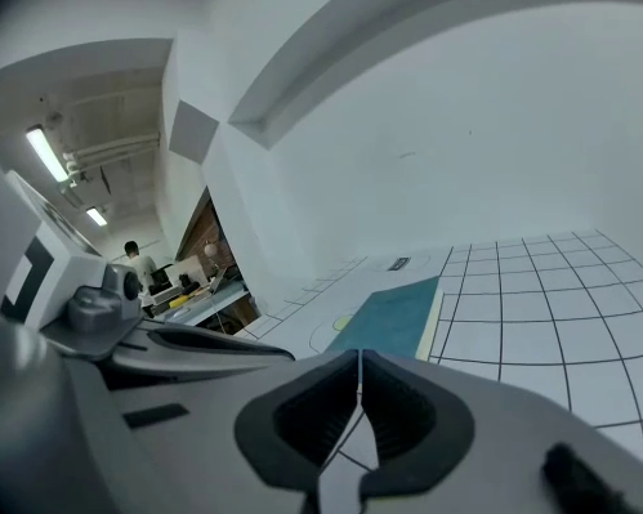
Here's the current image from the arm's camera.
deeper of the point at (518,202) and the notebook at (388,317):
The point at (518,202).
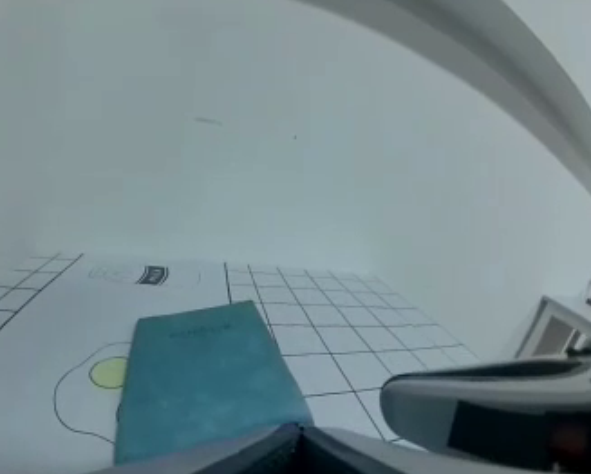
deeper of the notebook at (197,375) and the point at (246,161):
The point at (246,161).
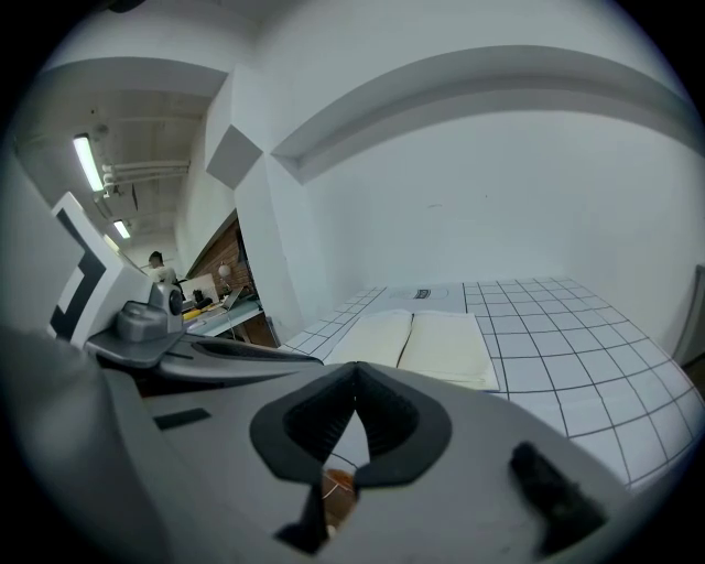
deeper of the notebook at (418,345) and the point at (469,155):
The point at (469,155).
